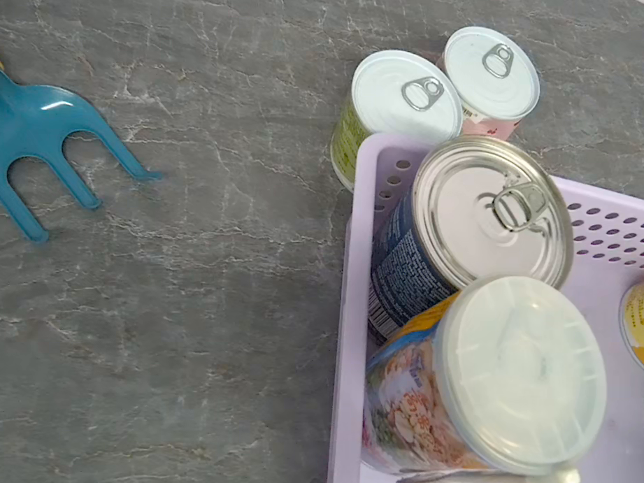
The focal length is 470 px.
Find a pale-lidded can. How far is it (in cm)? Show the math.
Position in the image: (401, 98)
Edge pixels: (332, 136), (447, 78)
Span in pixels = √((447 − 332)² + (136 − 78)²) = 129 px
Physical span ≈ 8.4 cm
Distance = focal length × physical span ÷ span in pixels = 470 × 8.4 ÷ 129 = 30.6 cm
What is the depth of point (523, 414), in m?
0.156
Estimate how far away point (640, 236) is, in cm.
32.4
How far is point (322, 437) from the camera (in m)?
0.275
